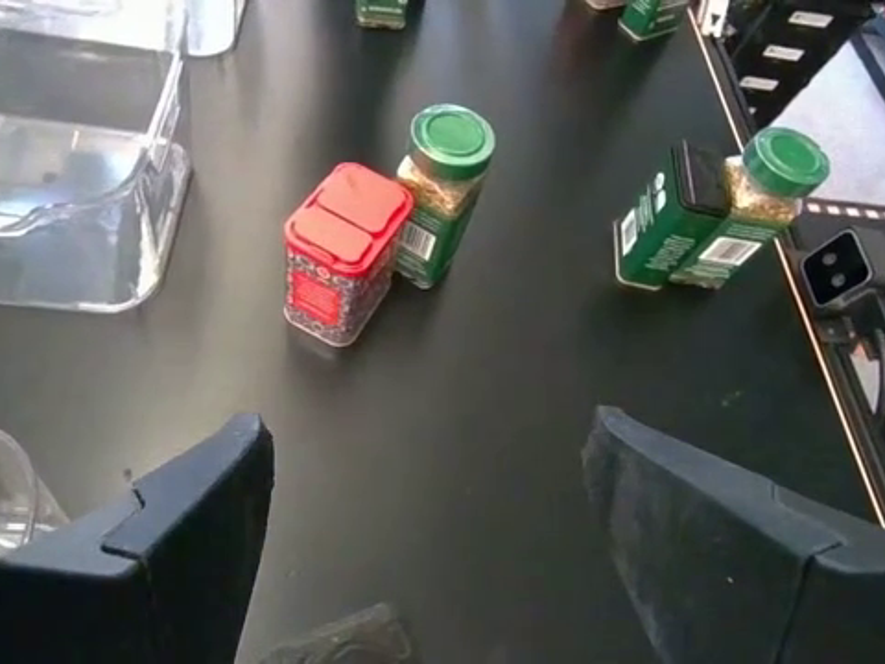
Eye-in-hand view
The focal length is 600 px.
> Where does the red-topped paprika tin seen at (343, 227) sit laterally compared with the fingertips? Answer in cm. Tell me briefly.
It's 2.5 centimeters left.
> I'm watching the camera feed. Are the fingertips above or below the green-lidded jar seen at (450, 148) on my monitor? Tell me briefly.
In the photo, the fingertips are below the green-lidded jar seen at (450, 148).
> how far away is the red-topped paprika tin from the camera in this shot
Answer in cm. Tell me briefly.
The camera is 29.2 centimeters from the red-topped paprika tin.
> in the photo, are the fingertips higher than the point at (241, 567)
Yes.
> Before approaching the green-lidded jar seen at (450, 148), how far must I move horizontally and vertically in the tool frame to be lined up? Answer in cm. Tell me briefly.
You'd move 2.8 centimeters right and 4.3 centimeters up.
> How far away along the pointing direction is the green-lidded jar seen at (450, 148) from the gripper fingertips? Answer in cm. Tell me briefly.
That'd be 21.5 centimeters.
